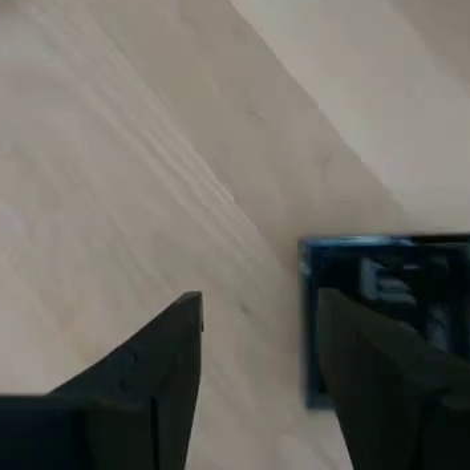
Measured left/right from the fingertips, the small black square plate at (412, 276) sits 5.9 centimetres to the right.
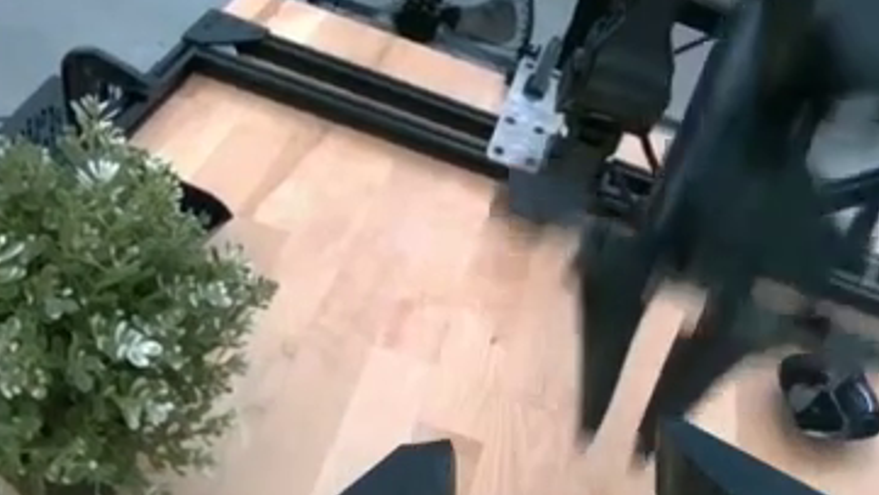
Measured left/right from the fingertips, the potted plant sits 17.6 centimetres to the left.
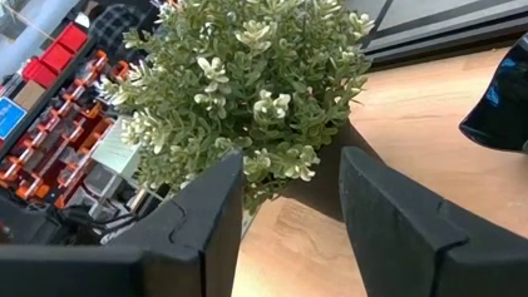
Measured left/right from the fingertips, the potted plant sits 1.2 centimetres to the left.
